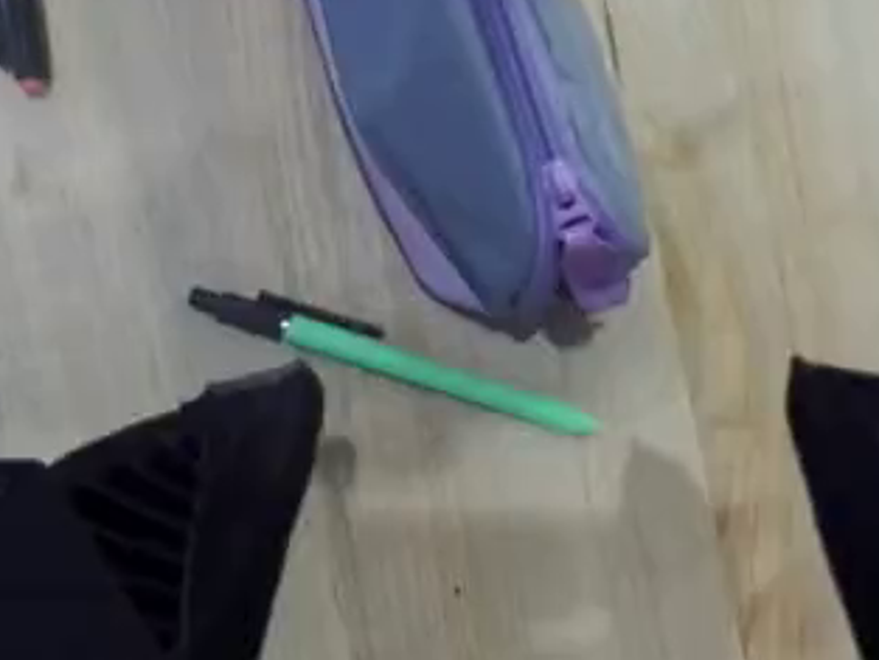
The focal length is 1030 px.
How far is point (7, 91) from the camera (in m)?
0.340
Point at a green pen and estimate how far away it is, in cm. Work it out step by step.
Pixel: (271, 321)
Edges: (193, 292), (597, 422)
Size in pixels = √((597 − 193)² + (422 − 292)²) = 424 px
Real size ≈ 14.5 cm
Depth = focal length × real size ÷ size in pixels = 1030 × 14.5 ÷ 424 = 35.2 cm
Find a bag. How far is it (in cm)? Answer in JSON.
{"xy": [476, 99], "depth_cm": 28.4}
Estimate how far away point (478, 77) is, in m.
0.282
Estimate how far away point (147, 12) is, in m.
0.352
